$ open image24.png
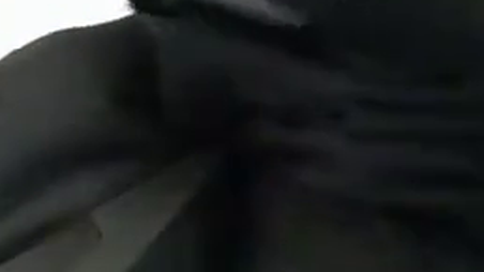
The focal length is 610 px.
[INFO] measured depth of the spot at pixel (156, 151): 10 cm
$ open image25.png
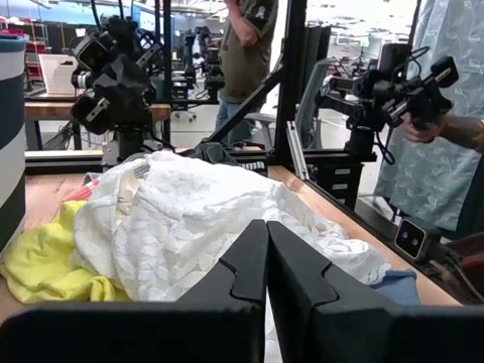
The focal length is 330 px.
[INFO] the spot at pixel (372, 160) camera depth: 103 cm
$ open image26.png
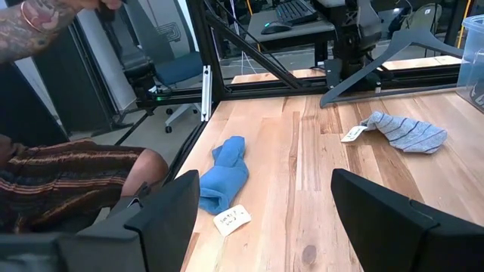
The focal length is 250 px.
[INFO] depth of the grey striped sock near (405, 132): 42 cm
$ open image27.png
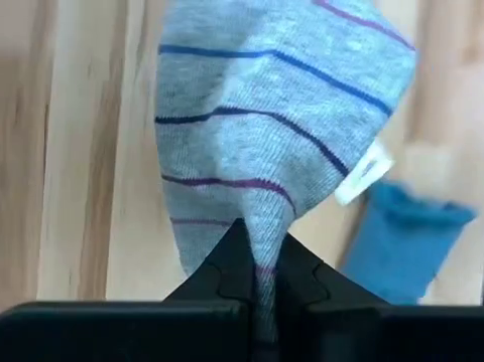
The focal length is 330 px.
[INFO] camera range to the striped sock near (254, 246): 8 cm
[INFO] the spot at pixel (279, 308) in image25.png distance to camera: 9 cm
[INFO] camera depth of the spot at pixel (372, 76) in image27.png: 10 cm
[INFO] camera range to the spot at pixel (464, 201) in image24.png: 8 cm
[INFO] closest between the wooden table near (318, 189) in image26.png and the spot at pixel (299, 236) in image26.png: the spot at pixel (299, 236) in image26.png
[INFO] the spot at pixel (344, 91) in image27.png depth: 10 cm
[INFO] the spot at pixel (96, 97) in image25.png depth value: 54 cm
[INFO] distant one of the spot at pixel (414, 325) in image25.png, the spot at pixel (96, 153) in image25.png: the spot at pixel (96, 153) in image25.png
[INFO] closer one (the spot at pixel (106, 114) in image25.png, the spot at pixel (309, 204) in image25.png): the spot at pixel (106, 114) in image25.png
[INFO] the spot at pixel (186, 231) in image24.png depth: 8 cm
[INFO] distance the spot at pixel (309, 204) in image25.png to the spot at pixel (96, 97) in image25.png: 44 cm
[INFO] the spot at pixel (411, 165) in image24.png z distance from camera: 8 cm
